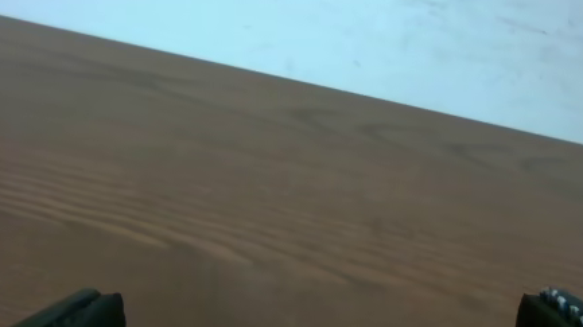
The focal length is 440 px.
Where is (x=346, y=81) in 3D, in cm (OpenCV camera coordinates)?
(7.8, -11.5, 61.1)

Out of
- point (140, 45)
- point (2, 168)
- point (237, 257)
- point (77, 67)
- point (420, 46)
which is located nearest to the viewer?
point (237, 257)

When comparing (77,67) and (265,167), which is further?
(77,67)

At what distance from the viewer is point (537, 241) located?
40.2cm

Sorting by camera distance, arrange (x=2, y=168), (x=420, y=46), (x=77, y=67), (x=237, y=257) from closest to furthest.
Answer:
(x=237, y=257) → (x=2, y=168) → (x=77, y=67) → (x=420, y=46)

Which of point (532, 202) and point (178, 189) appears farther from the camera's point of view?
point (532, 202)

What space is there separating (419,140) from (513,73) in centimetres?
17.9

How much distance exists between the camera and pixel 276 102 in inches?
21.68

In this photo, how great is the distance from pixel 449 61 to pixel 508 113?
0.398 ft

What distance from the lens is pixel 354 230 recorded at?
1.223 feet

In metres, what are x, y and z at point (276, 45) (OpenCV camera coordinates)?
(-0.019, -0.161, 0.596)

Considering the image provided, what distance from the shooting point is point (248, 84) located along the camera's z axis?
0.582 metres

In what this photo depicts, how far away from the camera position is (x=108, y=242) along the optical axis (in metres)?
0.320

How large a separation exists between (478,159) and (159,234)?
0.378m

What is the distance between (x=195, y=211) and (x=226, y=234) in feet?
0.117

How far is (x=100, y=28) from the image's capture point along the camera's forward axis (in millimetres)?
616

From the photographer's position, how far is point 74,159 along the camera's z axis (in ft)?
1.280

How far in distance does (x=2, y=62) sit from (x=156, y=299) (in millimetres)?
387

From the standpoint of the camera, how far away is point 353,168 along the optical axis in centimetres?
45.2

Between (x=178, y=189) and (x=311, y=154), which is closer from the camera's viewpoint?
(x=178, y=189)

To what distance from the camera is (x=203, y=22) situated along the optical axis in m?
0.592

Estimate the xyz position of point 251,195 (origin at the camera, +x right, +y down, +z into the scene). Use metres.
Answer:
(-0.035, 0.028, 0.389)

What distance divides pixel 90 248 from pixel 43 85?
258 mm
